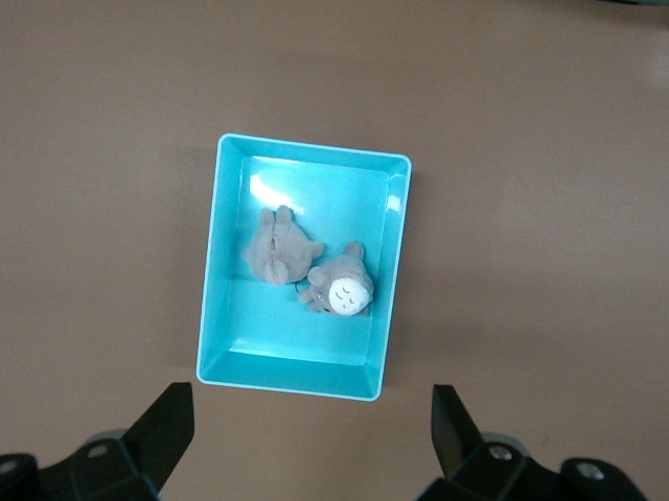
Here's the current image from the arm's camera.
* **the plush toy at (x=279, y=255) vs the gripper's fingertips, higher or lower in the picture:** higher
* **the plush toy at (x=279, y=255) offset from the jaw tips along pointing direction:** 38.0 cm
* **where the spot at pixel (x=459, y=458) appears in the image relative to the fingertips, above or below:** below
